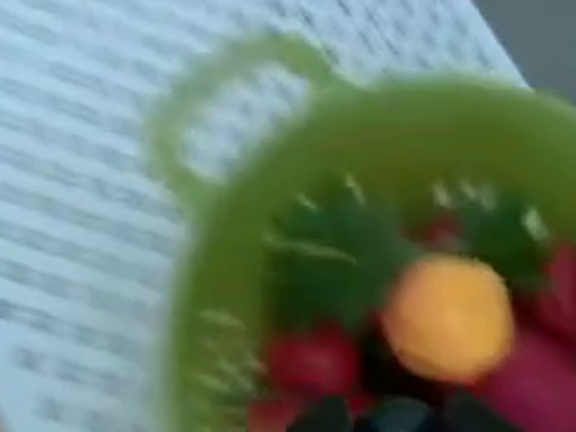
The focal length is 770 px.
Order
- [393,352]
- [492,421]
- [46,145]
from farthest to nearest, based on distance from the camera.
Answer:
[46,145]
[393,352]
[492,421]

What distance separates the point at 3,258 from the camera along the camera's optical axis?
22.0 centimetres

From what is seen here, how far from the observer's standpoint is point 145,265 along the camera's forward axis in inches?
9.04

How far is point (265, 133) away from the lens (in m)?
0.17

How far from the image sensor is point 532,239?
0.665 feet

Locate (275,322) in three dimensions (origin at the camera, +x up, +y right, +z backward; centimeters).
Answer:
(-2.8, -0.3, -20.0)

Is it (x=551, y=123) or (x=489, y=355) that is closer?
(x=489, y=355)

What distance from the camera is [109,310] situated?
8.70 inches

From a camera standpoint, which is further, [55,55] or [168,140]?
[55,55]

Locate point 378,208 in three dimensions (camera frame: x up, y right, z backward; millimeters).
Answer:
(2, 23, -197)

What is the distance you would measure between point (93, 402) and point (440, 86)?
4.88 inches

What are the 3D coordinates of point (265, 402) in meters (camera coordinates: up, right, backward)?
(-0.046, -0.005, -0.188)

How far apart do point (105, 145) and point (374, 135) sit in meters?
0.09

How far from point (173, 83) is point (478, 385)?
142 millimetres

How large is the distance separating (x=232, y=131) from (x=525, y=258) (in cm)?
8.5

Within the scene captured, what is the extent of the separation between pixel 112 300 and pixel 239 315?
0.158 ft

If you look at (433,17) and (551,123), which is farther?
(433,17)

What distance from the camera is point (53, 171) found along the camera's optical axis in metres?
0.23

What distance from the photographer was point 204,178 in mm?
163

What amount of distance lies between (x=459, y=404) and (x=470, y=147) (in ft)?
0.39

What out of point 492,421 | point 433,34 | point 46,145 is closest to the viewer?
point 492,421

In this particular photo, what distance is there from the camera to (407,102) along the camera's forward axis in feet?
0.63

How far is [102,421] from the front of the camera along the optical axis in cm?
20.7
